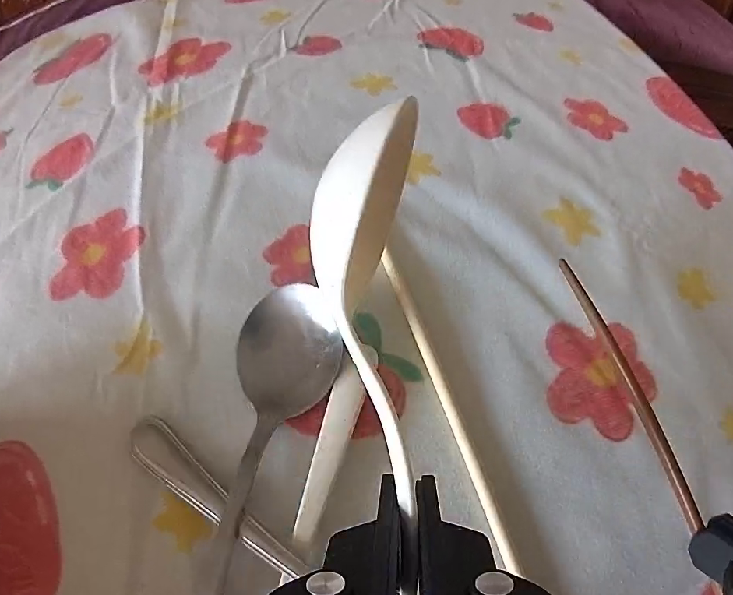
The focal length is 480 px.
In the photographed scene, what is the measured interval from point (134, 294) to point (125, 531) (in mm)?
104

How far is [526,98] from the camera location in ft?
0.920

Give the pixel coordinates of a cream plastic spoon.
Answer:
(367, 207)

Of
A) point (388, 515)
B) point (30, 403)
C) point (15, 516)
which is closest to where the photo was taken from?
point (388, 515)

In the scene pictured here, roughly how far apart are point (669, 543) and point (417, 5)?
410 mm

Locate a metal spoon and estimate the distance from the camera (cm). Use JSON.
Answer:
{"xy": [288, 351], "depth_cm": 17.8}

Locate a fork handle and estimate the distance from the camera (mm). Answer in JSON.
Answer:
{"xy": [174, 465], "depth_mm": 164}

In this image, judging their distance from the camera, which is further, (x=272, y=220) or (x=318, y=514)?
(x=272, y=220)

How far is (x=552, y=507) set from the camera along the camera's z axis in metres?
0.155

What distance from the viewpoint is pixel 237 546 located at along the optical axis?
0.488 feet

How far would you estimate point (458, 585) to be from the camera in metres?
0.074

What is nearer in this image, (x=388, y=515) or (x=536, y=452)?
(x=388, y=515)

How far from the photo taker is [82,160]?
0.834 feet

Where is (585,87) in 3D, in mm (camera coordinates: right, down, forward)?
(151, -157, 296)

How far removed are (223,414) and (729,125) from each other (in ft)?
3.625

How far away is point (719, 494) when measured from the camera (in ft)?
0.503

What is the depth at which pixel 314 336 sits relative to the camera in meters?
0.179

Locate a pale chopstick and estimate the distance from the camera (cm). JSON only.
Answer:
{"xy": [448, 394], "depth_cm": 17.6}

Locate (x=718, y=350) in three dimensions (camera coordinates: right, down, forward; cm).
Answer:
(17.3, 2.0, 19.0)

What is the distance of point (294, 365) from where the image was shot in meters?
0.176

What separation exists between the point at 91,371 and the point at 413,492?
0.507 ft
